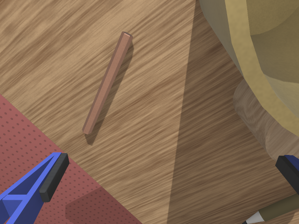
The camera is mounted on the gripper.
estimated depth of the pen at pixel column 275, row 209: 6.5 in
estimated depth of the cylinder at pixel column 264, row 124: 3.6 in
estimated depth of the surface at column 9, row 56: 4.8 in
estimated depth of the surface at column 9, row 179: 43.4 in
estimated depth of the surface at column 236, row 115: 5.3 in
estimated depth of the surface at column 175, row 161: 6.1 in
